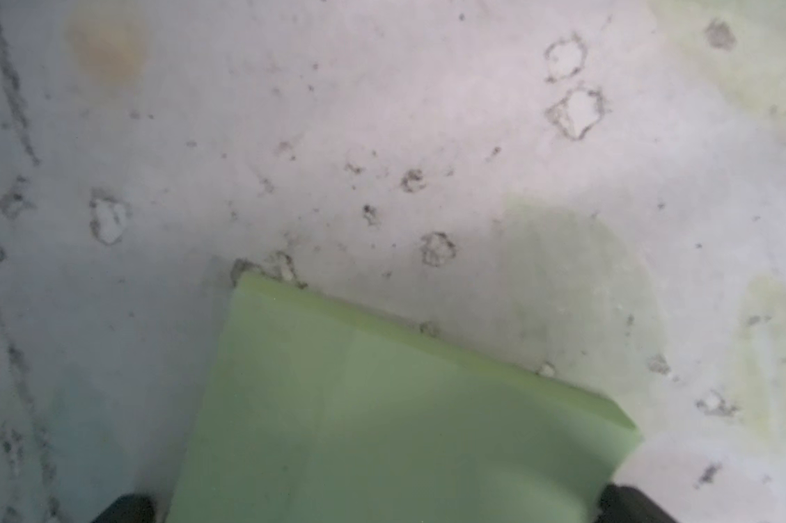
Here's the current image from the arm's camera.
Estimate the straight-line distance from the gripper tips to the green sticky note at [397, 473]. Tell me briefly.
Looks like 1.4 centimeters.
